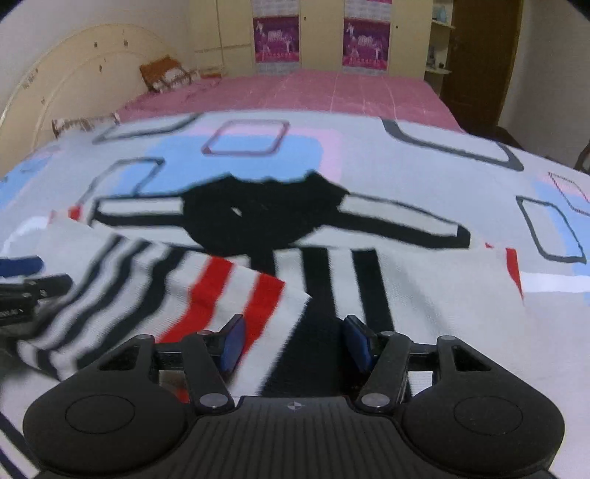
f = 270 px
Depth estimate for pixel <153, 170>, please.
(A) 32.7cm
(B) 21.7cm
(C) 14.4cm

A

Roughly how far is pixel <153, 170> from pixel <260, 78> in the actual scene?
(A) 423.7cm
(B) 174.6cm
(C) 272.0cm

B

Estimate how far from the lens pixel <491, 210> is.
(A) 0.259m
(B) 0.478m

A

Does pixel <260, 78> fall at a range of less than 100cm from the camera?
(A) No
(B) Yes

A

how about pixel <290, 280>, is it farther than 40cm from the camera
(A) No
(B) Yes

A

